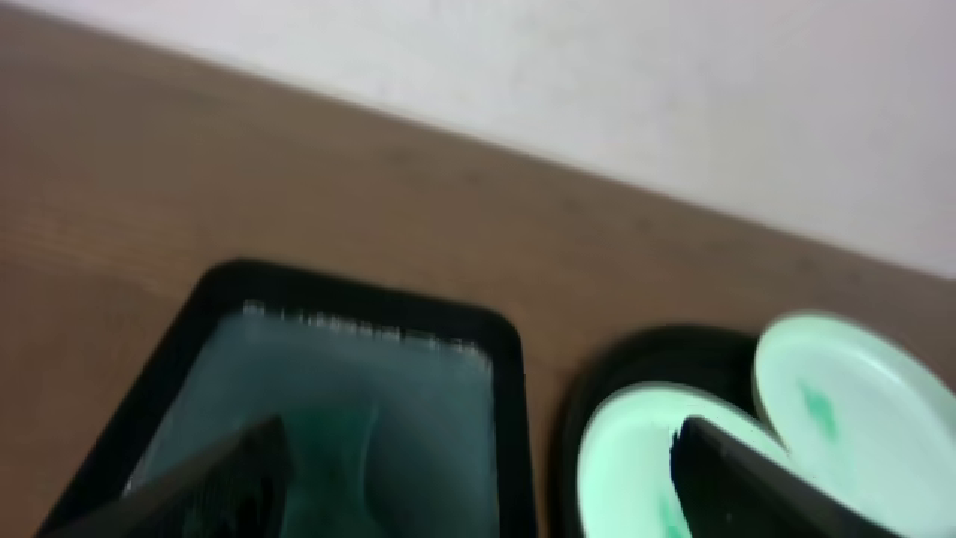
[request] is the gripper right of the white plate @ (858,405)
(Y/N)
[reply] N
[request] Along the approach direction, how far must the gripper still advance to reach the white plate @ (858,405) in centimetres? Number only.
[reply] 23.1
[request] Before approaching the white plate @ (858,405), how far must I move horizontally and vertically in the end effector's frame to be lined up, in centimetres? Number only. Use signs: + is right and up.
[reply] [30.5, -19.8]
